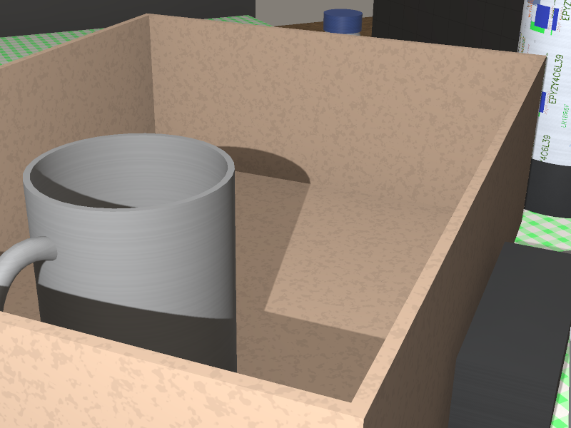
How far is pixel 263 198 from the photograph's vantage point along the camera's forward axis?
2.024 ft

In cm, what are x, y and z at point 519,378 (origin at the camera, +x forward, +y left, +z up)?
(34.1, -9.6, -6.7)

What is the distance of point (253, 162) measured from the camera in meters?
0.655

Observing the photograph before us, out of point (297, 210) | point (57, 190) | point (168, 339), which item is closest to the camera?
point (168, 339)

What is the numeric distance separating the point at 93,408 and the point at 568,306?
23.8 cm

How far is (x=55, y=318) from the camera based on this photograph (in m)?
0.358

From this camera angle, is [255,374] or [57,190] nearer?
[57,190]

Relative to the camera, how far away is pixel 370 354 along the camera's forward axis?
1.433ft

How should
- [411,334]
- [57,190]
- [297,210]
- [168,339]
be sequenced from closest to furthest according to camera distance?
[411,334]
[168,339]
[57,190]
[297,210]

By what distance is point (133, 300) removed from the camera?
1.121ft

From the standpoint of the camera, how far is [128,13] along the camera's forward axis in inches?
44.85

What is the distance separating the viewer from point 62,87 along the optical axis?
55.4 cm

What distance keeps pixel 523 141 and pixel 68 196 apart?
26.6 cm

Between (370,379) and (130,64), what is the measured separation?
1.495 feet

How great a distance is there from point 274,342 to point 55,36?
2.498 ft

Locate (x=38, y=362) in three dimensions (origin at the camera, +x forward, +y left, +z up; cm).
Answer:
(24.6, 7.3, -4.4)

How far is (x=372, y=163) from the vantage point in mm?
617

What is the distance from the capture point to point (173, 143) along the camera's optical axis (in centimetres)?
40.3

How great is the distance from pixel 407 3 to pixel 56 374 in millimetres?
1106

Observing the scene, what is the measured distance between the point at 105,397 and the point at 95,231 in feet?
0.334

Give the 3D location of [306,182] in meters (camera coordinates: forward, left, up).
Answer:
(0.644, -0.016, 0.024)

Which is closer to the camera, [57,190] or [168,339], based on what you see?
[168,339]

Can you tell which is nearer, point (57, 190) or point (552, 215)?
point (57, 190)
